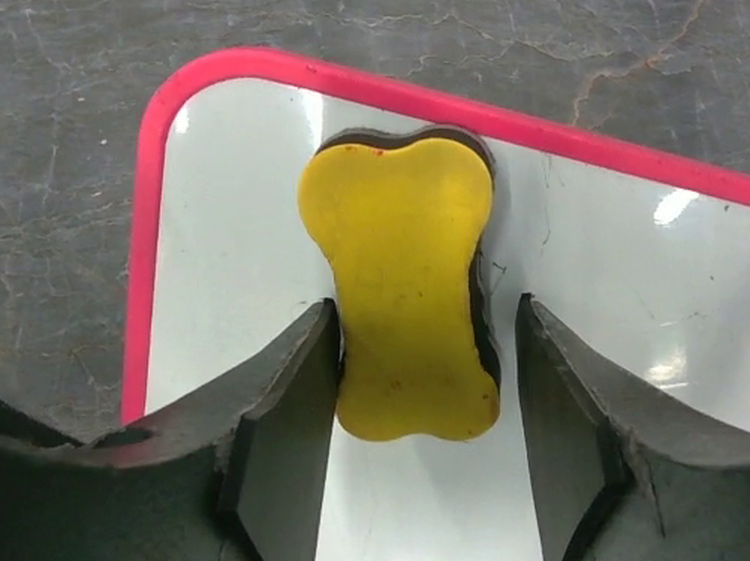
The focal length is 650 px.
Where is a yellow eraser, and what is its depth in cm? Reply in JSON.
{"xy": [392, 187], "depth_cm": 12.8}
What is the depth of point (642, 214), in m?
0.144
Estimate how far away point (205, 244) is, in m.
0.155
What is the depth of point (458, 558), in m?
0.182
